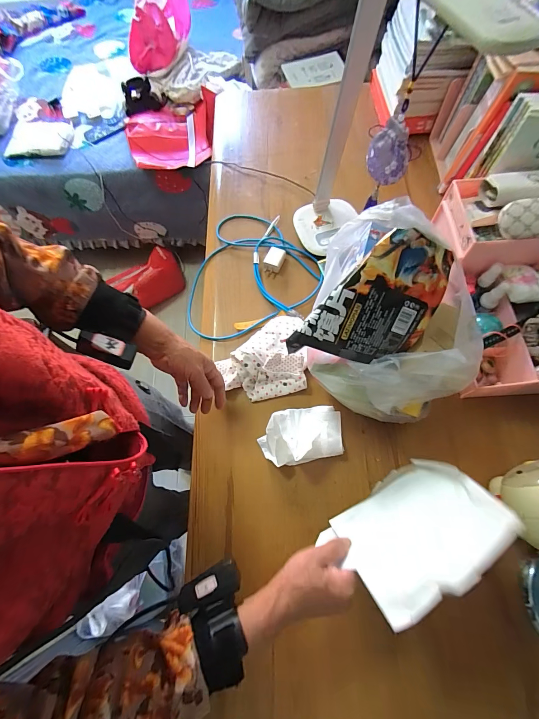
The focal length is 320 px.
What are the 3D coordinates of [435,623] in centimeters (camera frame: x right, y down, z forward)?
(24.1, 38.2, 46.0)

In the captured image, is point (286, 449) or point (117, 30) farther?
point (117, 30)

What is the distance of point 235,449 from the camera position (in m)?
0.575

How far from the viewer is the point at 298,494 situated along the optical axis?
53.5 centimetres

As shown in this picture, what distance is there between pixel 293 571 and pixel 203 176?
1.282 metres

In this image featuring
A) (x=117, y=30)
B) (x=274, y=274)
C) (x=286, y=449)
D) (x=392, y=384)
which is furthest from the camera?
(x=117, y=30)

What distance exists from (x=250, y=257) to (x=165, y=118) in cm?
95.2

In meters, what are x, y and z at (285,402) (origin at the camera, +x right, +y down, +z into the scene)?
(0.030, 0.080, 0.595)

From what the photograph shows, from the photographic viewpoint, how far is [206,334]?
26.26 inches

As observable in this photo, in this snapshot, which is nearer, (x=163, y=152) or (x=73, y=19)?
(x=163, y=152)

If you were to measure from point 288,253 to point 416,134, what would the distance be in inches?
20.09

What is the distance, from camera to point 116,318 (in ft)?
1.357

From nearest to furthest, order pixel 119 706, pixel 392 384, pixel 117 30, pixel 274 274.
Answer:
pixel 119 706, pixel 392 384, pixel 274 274, pixel 117 30

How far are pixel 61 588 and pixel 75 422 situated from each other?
0.138 metres

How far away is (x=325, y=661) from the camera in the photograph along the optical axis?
17.80 inches

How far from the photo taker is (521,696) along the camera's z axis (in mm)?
406

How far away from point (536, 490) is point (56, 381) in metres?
0.566

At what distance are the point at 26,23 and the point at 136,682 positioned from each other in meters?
2.356

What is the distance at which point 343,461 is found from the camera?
0.558 metres

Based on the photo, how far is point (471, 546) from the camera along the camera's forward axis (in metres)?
0.313

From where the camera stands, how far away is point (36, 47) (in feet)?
4.615

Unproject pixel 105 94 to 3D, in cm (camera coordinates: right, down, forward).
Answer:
(-67.2, -108.4, 129.8)

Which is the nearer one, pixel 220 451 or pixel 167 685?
pixel 167 685
